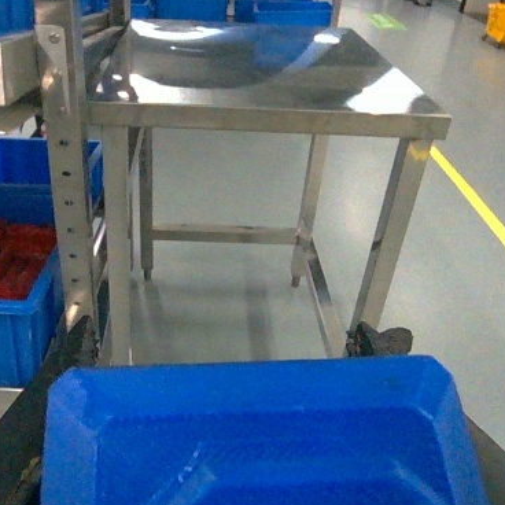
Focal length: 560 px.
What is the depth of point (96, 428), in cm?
6.0
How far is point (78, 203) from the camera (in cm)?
84.8
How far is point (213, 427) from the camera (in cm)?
6.2
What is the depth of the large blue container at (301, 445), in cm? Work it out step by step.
Real size ≈ 4.8 cm
Edge pixels: (45, 445), (472, 445)
Size in the image = 472 − 45 = 427 px
Distance = focal length × real size / size in the image = 560 × 4.8 / 427 = 6.3 cm
